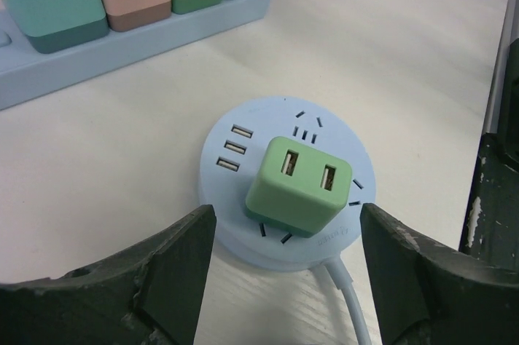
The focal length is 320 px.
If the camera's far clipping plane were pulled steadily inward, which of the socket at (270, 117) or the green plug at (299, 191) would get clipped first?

the socket

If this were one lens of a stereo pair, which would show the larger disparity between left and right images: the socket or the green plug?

the green plug

